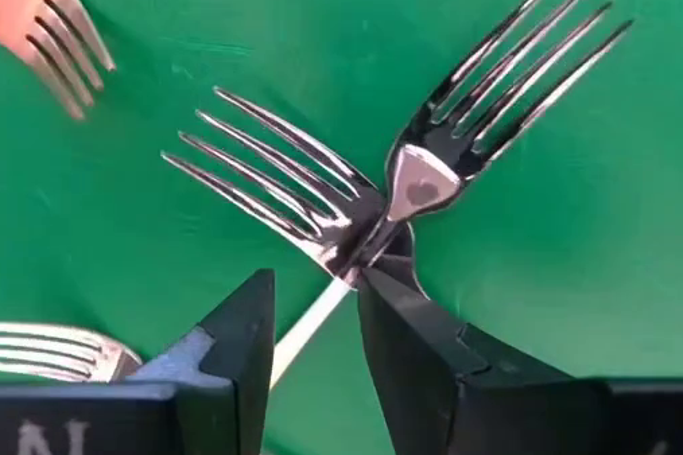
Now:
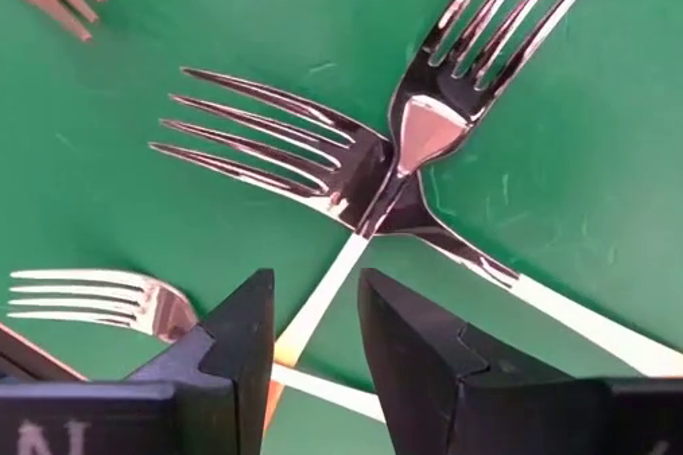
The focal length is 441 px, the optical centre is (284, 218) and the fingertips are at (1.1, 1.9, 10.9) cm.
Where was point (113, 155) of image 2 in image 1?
[92, 213]
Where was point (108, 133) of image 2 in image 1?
[90, 193]
